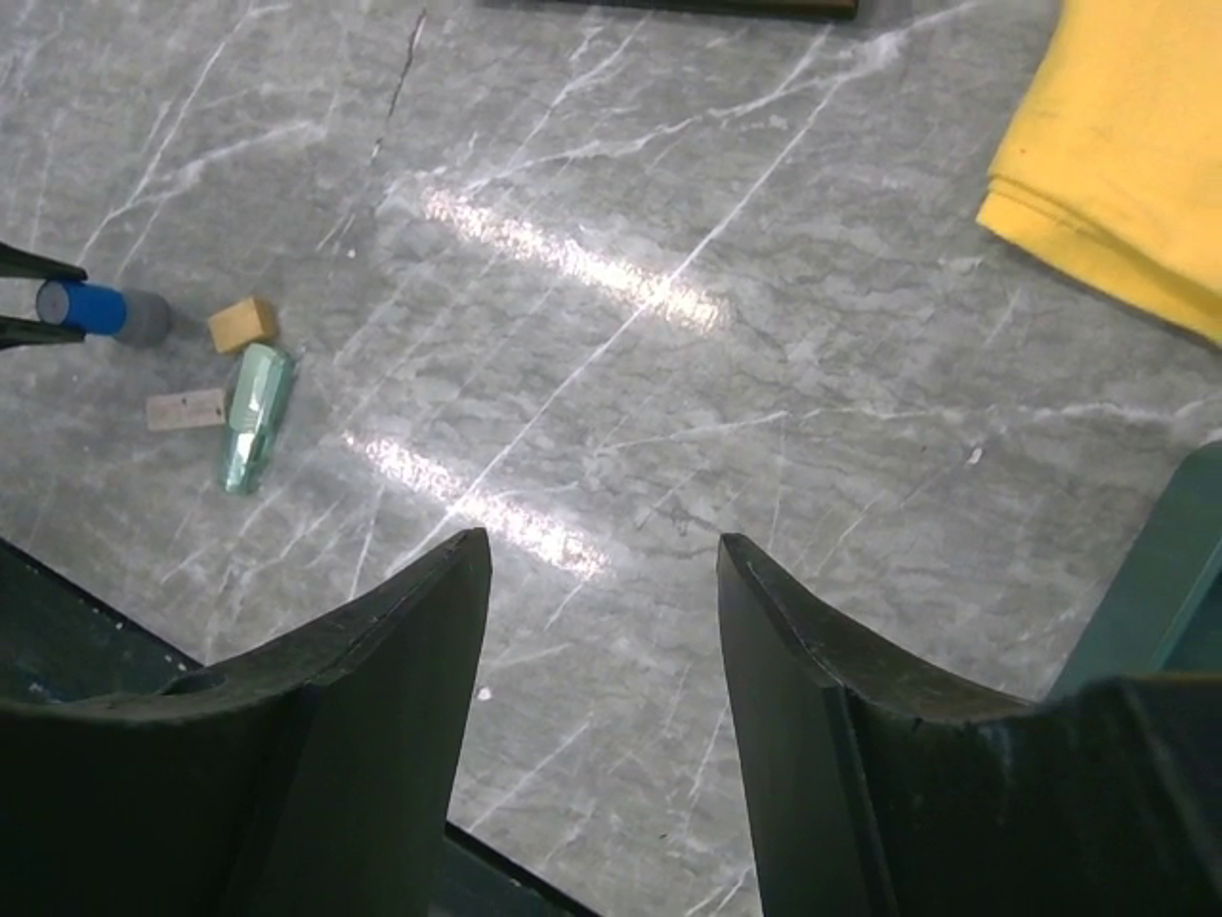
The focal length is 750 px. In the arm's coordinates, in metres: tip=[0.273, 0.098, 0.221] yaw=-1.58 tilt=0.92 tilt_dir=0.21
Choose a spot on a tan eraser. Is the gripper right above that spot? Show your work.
Tan eraser: at (249, 323)
Spot straight below the gripper: (742, 499)
Offset right in the image ≈ -0.267 m
Offset up in the image ≈ 0.092 m
Image right, in the arm's axes = (cos(yaw), sin(yaw)) = (cos(-1.58), sin(-1.58)) = (-0.009, -1.000)
Image up, in the arm's axes = (-sin(yaw), cos(yaw)) = (1.000, -0.009)
Move = offset right × image right + offset up × image up = -0.267 × (-0.009, -1.000) + 0.092 × (1.000, -0.009) = (0.094, 0.266) m
New position = tip + move = (0.273, 0.098) + (0.094, 0.266) = (0.367, 0.364) m
Distance to move = √(0.094² + 0.266²) = 0.282 m
Lined up (within 0.02 m)? 0.282 ≥ 0.02, so no
